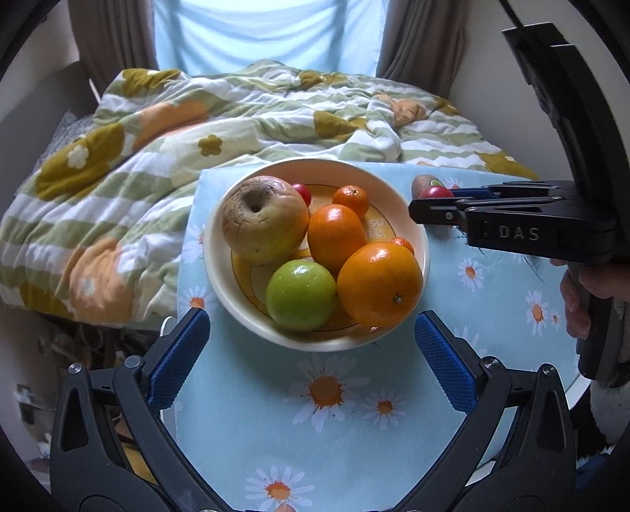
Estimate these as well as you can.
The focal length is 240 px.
Going by the photo, to move the cream ceramic bowl located at column 239, row 285 to where the large orange located at column 379, row 281 is, would you go right or left? -> right
Is the 3 in opening of the gripper wide enough for the green apple located at column 300, row 297? (yes/no) -> yes
